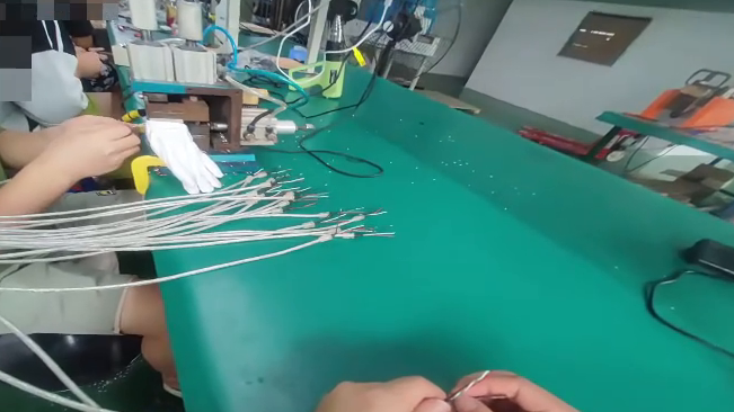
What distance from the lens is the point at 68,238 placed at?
1.011 feet

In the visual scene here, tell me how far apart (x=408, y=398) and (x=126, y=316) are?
0.534 metres

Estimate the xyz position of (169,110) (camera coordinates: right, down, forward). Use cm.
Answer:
(-28.3, -17.9, 49.4)

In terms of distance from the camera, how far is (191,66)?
0.485m

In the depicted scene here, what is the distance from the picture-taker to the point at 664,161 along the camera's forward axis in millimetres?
3811

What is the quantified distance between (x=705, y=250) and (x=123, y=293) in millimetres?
1023

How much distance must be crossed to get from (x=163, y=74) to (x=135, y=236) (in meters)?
0.300

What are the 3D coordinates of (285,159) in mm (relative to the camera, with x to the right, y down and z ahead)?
(-155, -112, 658)

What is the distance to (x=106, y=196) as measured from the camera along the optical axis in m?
0.751

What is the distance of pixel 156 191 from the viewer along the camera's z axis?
1.586 feet

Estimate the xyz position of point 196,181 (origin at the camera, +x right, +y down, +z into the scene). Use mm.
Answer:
(-247, -46, 489)

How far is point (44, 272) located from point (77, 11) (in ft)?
4.143

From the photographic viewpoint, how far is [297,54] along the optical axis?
67.63 inches

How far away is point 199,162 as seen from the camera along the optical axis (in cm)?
51.7

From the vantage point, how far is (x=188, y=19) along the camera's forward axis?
462 mm

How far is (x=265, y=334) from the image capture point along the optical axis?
307 mm

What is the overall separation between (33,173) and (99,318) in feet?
1.016
